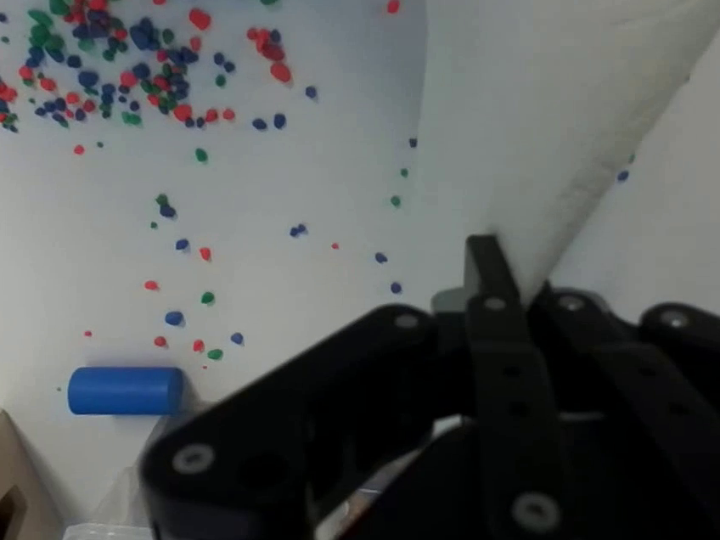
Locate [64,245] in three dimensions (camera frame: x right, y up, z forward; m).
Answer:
(-0.161, 0.013, 0.348)

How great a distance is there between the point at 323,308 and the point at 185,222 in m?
0.090

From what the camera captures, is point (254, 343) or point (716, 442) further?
point (254, 343)

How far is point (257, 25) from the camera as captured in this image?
0.923 feet

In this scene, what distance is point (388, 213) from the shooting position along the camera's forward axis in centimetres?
32.9

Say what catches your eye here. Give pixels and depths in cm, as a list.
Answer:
- sheet (562, 60): 14.0 cm

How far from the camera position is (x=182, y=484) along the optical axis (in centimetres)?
8.0

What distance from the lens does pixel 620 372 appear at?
97 mm

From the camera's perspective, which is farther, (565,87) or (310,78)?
(310,78)

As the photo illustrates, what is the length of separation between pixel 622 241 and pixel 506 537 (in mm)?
292

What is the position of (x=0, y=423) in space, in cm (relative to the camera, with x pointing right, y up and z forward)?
(-23.3, -9.9, 41.7)

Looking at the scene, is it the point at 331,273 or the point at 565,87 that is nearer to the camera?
the point at 565,87

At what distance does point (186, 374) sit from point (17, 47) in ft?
0.662

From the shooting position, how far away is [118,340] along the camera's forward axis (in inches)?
15.04

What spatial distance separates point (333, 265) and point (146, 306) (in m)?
0.113

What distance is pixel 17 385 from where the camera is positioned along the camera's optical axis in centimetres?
40.4

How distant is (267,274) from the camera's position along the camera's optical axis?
35.3cm

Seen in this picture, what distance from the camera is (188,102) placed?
0.302 m
